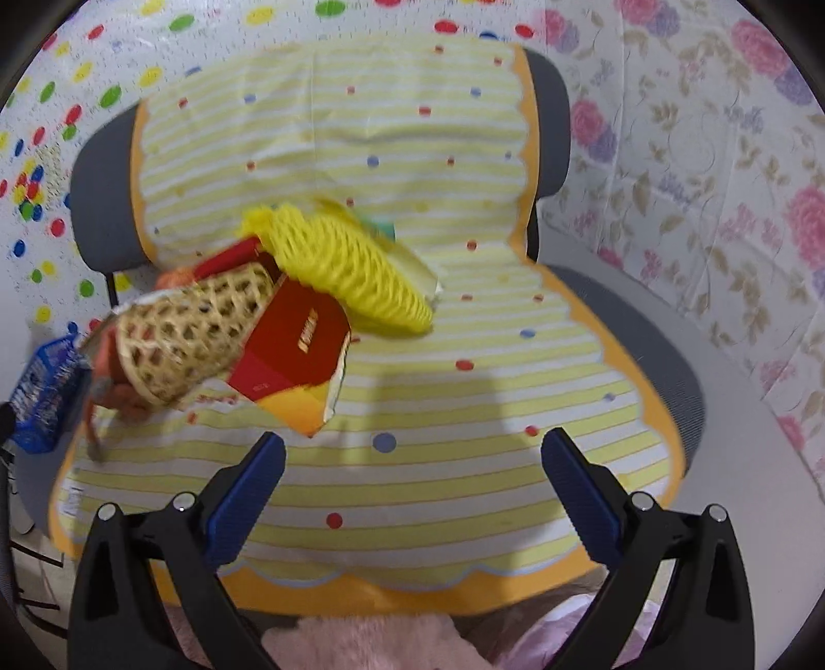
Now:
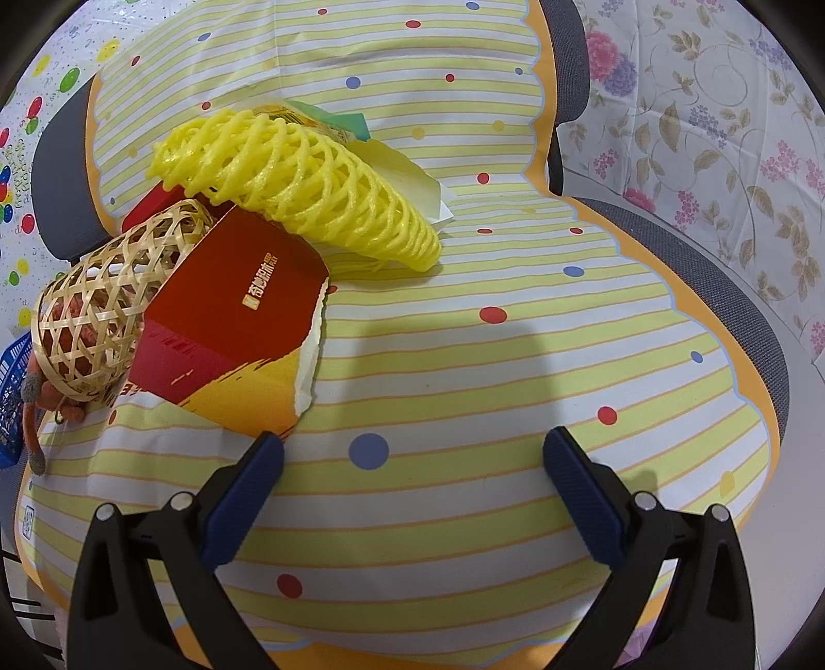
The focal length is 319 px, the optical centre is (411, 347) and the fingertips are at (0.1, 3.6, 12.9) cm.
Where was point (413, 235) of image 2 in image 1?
[414, 310]
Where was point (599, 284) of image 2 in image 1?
[545, 343]
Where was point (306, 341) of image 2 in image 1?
[334, 374]
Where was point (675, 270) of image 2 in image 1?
[611, 331]
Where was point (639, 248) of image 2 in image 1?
[585, 313]
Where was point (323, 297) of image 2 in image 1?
[346, 345]
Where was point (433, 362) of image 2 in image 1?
[423, 393]
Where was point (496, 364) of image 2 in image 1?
[464, 396]
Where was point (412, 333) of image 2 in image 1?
[410, 375]
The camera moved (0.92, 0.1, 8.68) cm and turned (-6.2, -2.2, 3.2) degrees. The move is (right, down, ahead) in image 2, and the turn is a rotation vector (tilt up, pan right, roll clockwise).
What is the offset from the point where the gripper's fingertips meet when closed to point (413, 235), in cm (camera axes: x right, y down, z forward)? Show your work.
In image 1: (414, 310)
Lens distortion: too large to triangulate
Estimated depth ≈ 14.6 cm
Right of the camera ≈ 0.1 cm
Down from the camera ≈ -5.4 cm
From the fingertips = (right, down, depth) - fingertips = (0.1, -5.4, 14.6) - (0.1, 3.6, 12.9) = (0.0, -9.0, 1.7) cm
Would the fingertips close on that exact spot? no
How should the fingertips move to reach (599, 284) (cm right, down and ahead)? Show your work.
In image 1: (545, 343)
Lens distortion: too large to triangulate
Estimated depth ≈ 17.6 cm
Right of the camera ≈ 12.1 cm
Down from the camera ≈ -4.0 cm
From the fingertips = (right, down, depth) - fingertips = (12.1, -4.0, 17.6) - (0.1, 3.6, 12.9) = (12.0, -7.6, 4.7) cm
Would the fingertips close on that exact spot? no
